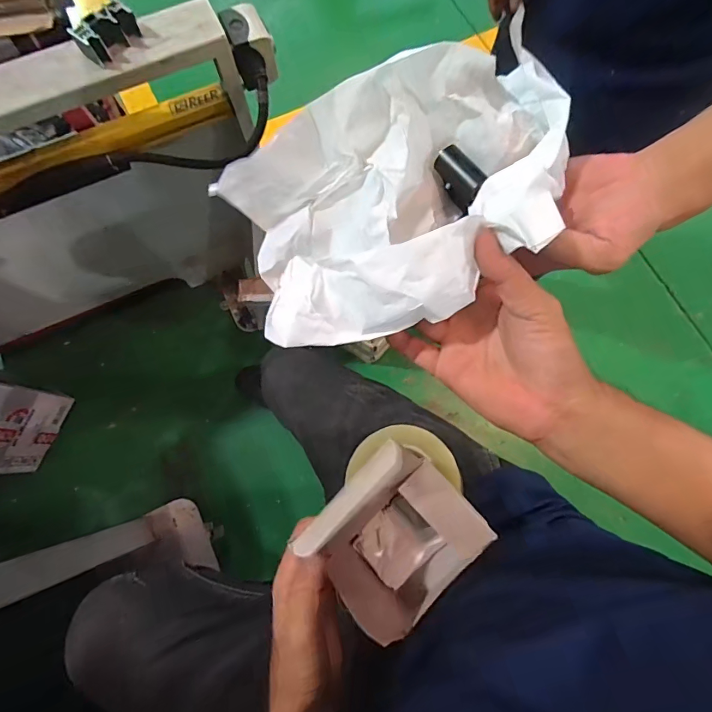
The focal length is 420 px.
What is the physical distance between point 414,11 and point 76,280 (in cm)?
166.0

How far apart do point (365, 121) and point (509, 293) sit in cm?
14.3

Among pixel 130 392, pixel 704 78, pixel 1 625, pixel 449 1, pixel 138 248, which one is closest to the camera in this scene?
pixel 704 78

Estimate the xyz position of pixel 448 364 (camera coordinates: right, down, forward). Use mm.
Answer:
(72, 6, 321)

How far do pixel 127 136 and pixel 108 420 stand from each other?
86.0 cm

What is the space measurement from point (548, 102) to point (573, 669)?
1.148 ft

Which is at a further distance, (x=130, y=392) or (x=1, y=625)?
(x=130, y=392)

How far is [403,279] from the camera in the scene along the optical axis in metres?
0.26

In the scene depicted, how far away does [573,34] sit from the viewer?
1.602 ft

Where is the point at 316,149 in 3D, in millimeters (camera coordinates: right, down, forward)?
(-25, -133, 266)

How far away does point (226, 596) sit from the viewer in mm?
577

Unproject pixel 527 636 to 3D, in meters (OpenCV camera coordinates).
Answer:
(0.114, 0.186, 0.285)

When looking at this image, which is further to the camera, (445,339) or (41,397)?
(41,397)

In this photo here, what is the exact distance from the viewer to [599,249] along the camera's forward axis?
26.4 cm

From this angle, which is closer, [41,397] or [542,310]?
[542,310]

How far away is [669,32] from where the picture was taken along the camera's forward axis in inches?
16.04

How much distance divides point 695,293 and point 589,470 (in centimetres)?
133.3

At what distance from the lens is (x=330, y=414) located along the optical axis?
22.28 inches

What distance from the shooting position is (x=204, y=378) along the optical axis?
4.269ft

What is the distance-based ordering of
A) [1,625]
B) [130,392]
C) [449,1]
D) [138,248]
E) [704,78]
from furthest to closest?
[449,1], [130,392], [138,248], [1,625], [704,78]

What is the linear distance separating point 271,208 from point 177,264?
1.04 m

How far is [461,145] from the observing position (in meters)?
0.28

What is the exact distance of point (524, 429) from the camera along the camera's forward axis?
29.1 centimetres
